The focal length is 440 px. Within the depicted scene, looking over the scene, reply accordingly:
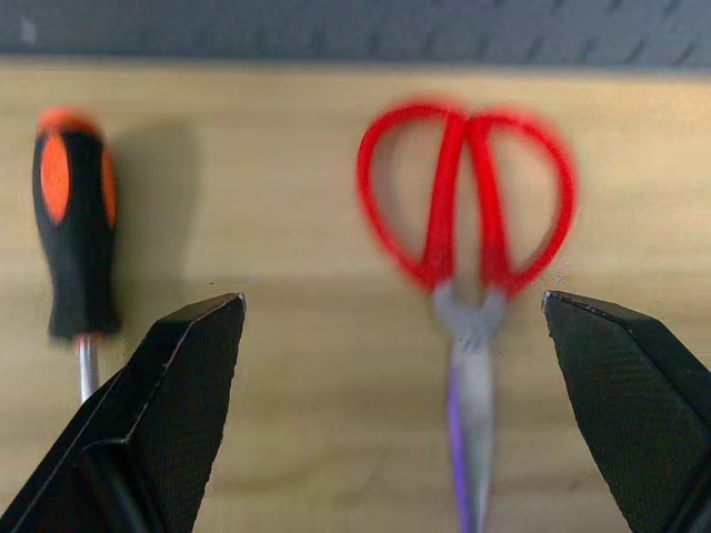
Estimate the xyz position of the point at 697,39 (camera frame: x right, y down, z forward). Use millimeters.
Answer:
(155, -104, 194)

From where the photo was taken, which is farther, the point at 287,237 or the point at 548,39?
the point at 548,39

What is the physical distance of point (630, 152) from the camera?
0.621ft

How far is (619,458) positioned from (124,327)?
14.7 centimetres

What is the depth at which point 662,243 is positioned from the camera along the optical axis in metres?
0.173

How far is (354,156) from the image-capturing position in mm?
181

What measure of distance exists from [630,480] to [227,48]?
0.209m

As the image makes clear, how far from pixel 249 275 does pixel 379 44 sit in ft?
0.396

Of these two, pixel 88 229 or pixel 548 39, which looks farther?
pixel 548 39

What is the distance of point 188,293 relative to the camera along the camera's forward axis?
0.510 feet

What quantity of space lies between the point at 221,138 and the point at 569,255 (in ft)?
0.487

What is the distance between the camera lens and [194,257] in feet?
0.528

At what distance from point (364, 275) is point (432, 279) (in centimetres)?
2.5

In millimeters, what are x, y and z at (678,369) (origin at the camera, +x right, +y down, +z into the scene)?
(50, 16, 66)

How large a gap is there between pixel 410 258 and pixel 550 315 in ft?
0.221

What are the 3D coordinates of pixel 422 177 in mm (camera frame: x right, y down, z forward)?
(28, -37, 179)

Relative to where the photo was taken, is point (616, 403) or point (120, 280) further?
point (120, 280)

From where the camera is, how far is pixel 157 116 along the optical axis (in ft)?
0.604

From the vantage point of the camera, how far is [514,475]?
13.8 cm

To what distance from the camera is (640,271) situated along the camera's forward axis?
168mm

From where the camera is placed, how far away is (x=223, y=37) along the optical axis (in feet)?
0.624

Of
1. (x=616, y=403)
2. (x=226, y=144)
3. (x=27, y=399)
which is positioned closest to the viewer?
(x=616, y=403)

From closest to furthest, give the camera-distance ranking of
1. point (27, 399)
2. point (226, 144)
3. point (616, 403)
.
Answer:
point (616, 403) → point (27, 399) → point (226, 144)
